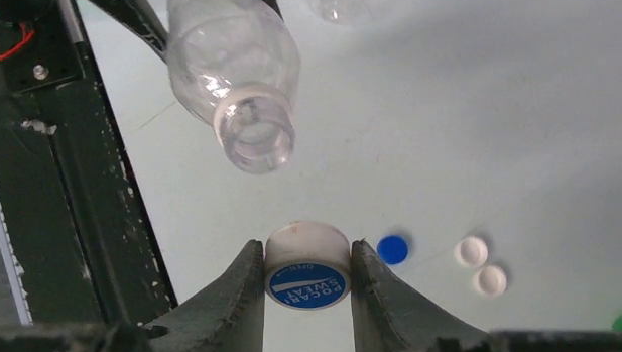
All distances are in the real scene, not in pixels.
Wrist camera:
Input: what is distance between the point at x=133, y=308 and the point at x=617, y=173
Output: Close to 0.549 meters.
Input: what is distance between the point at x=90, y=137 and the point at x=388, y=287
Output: Close to 0.425 meters.
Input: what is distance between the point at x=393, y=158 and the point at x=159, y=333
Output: Close to 0.420 meters.
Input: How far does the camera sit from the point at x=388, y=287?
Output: 0.097 meters, roughly.
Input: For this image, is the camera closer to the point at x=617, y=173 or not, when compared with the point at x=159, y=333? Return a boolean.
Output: False
